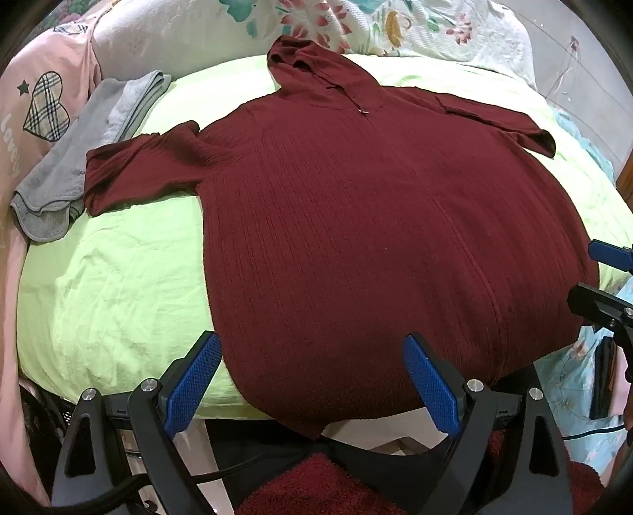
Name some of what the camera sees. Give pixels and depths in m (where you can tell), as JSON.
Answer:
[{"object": "dark red rug", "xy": [316, 487]}, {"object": "light green sheet", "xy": [110, 285], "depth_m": 0.205}, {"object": "floral quilt", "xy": [395, 28]}, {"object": "folded grey towel", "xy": [91, 146]}, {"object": "dark red ribbed hooded sweater", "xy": [356, 221], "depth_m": 0.220}, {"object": "pink heart-print cloth", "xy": [40, 111]}]

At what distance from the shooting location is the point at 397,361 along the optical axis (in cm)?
17.0

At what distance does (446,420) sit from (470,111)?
482 mm

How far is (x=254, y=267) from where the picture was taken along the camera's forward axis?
0.669 feet

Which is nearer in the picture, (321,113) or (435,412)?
(435,412)

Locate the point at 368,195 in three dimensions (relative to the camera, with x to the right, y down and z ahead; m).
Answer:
(0.057, -0.071, 0.234)

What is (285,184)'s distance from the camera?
244 millimetres

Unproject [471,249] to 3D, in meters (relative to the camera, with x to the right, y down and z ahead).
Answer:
(0.157, -0.016, 0.203)

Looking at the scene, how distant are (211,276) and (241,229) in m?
0.051

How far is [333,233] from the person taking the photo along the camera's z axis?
0.705 feet

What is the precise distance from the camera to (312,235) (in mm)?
215

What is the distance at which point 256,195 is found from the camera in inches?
9.38

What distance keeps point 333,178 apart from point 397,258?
0.109 meters

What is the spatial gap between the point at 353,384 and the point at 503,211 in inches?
9.95

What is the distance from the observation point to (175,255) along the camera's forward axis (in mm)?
222

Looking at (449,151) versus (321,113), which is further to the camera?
(321,113)

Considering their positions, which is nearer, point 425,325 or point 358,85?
point 425,325

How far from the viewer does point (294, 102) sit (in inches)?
13.04
